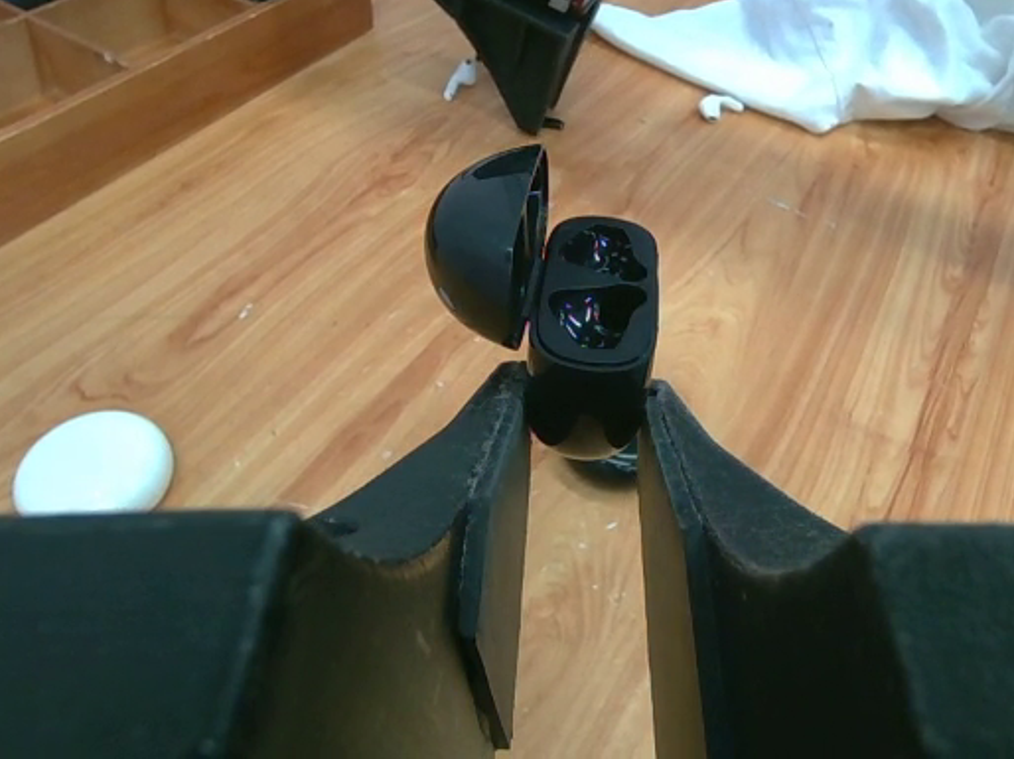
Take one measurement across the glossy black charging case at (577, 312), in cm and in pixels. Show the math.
Real size ≈ 4.7 cm
Edges: (475, 165), (642, 405)
Size in the image = sqrt((642 - 475)^2 + (405 - 165)^2) = 292 px
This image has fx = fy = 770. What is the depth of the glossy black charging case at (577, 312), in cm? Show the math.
Depth = focal length * real size / size in the image = 770 * 4.7 / 292 = 12.4 cm
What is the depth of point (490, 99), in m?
0.487
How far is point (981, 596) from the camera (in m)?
0.032
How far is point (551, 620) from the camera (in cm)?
26.8
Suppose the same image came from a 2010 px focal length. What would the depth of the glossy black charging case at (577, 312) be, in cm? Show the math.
Depth = focal length * real size / size in the image = 2010 * 4.7 / 292 = 32.4 cm
